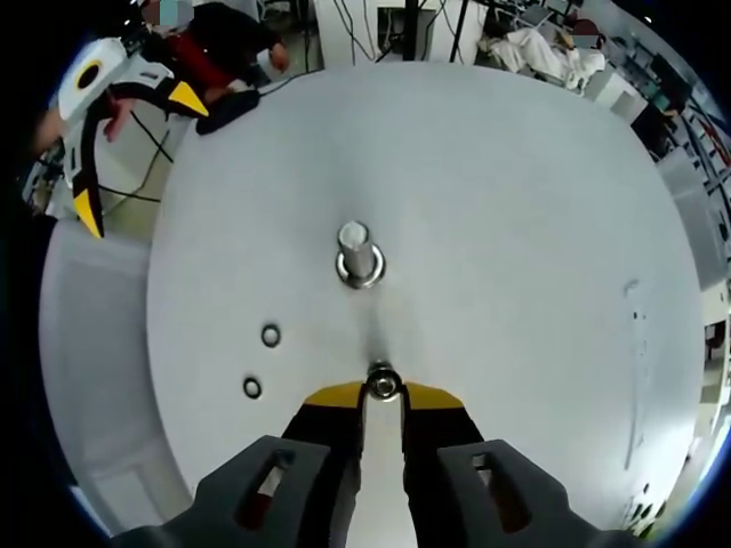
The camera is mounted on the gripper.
Judge whether the spot at (456, 195) lies more than 0.4 m away from the camera. Reply YES or NO.
=> NO
Depth of the small bolt @ (383, 380) from the viewer? [m] Round it.
=> Approximately 0.12 m
What's the camera depth reading for the table @ (514, 230)? [m] Round it.
=> Approximately 0.20 m
please estimate depth for the spot at (446, 186)
[m] Round it.
=> Approximately 0.21 m
Check if the big bolt @ (360, 252) is closer to camera than the spot at (367, 303). Reply YES or NO.
=> YES
Tell me the distance from the viewpoint to the spot at (219, 248). [m] Round it.
=> Approximately 0.20 m
